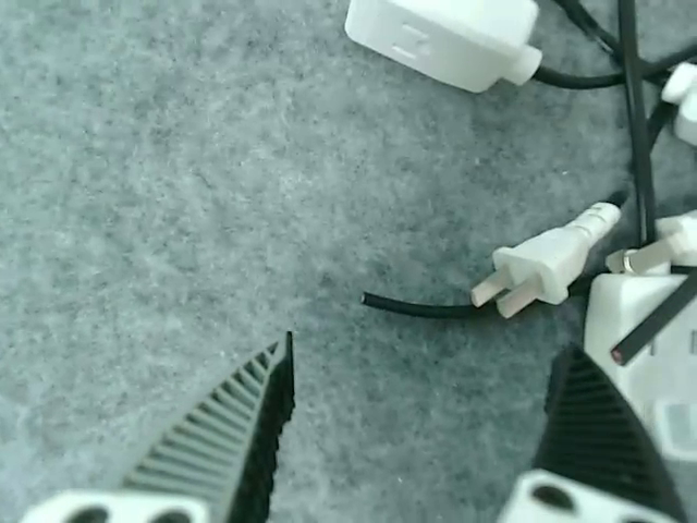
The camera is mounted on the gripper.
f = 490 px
- shallower of the spot at (162, 437) and the spot at (528, 306): The spot at (162, 437).
- depth to the spot at (124, 146): 135 millimeters.
- depth at the spot at (214, 71): 136 millimeters.
- the spot at (162, 437) → the spot at (635, 269) length: 120 millimeters.
- the spot at (57, 138) depth: 134 millimeters.
